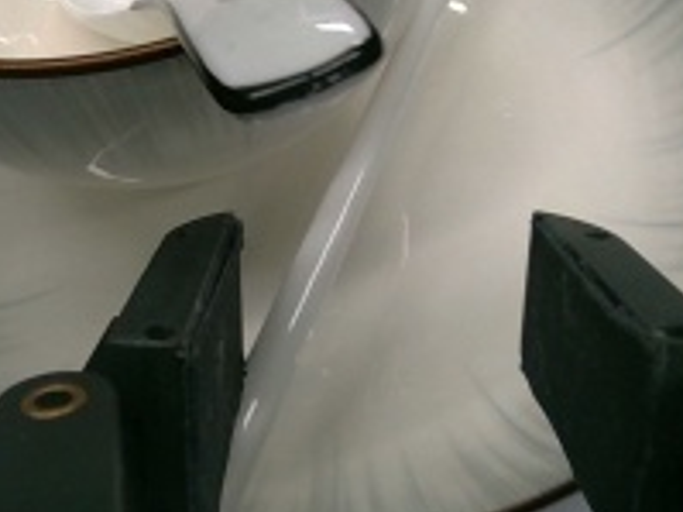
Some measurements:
3D dist point (619, 427) to point (214, 420) (centimetres): 4.1
point (622, 297) z-depth (centimetres): 7.7
depth at point (248, 489) (centimetres): 11.8
distance from camera to point (214, 420) (centimetres): 8.0
point (190, 348) depth (from camera) (centimetres): 7.1
distance from camera to point (581, 53) (centimetres): 17.0
